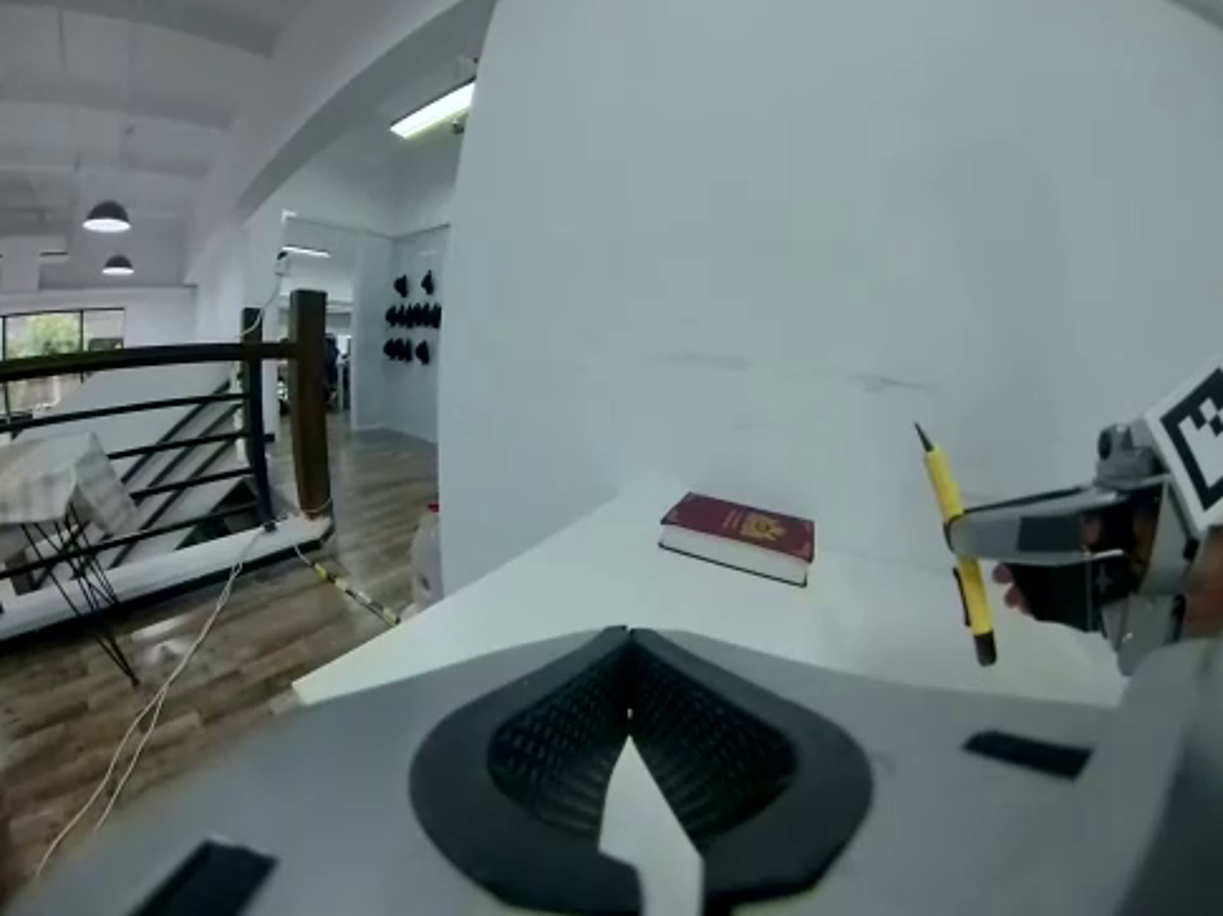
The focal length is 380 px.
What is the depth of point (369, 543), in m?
1.86
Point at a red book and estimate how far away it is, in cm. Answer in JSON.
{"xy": [709, 528], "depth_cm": 55.0}
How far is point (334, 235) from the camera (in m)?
3.53
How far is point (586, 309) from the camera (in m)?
0.75
